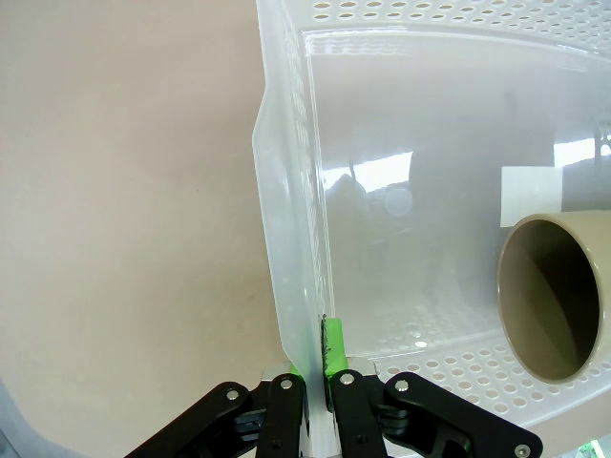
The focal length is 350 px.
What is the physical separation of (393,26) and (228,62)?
0.10 metres

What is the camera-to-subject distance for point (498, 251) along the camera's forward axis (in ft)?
0.62

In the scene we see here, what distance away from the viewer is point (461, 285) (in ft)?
0.65

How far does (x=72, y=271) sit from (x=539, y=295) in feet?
1.13

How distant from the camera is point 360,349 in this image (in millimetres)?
214

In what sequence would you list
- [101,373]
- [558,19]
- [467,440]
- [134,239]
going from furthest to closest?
1. [101,373]
2. [134,239]
3. [558,19]
4. [467,440]

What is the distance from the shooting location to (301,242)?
0.365 feet

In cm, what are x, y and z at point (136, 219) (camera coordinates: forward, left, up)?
(22.0, 11.6, 1.0)

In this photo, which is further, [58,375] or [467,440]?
[58,375]

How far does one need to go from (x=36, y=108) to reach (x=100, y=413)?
304 millimetres

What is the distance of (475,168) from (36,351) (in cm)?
43.3

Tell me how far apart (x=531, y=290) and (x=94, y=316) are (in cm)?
32.8

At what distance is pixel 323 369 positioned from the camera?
0.11 m

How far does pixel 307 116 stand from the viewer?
0.598ft

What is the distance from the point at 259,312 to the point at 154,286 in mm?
80

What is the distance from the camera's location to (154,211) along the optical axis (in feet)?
0.71

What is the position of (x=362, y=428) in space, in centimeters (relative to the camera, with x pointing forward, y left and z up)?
(8.0, -1.5, -5.1)

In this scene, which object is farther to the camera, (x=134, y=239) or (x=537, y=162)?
(x=134, y=239)

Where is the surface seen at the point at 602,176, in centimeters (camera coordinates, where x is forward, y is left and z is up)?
(19.0, -22.7, 4.3)

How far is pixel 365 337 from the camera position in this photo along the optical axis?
21.3 centimetres

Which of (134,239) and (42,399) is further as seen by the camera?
(42,399)

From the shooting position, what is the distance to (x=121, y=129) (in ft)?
0.67

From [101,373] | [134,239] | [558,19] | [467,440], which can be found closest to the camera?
[467,440]
